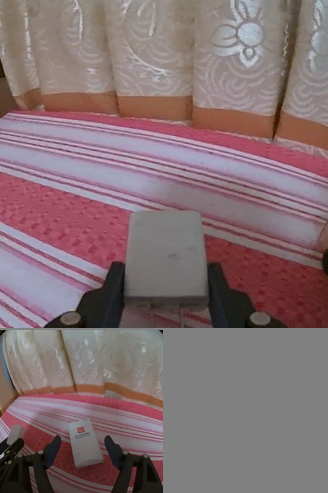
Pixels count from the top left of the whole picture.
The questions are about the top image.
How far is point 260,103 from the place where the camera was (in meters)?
0.26

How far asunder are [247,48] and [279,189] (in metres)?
0.14

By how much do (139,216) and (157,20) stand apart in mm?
215

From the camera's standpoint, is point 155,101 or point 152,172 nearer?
point 152,172

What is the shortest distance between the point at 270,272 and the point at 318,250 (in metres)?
0.05

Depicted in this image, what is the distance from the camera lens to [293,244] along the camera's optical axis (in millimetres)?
166

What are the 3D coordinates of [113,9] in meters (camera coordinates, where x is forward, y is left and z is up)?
(0.245, 0.054, 0.171)

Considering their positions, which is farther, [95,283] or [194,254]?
[95,283]

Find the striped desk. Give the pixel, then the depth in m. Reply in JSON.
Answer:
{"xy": [3, 203], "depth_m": 0.199}

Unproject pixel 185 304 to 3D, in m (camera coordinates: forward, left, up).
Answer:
(0.095, -0.009, -0.057)

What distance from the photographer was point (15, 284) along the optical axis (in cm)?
13.6

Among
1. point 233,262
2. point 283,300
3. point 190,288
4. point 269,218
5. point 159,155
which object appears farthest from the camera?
point 159,155

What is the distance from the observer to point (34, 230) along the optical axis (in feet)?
0.58

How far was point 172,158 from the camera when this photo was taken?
0.25 meters

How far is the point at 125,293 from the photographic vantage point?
0.316 ft

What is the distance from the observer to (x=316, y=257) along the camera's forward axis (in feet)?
0.51

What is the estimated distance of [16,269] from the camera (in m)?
0.15

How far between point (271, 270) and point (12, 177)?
0.24 metres
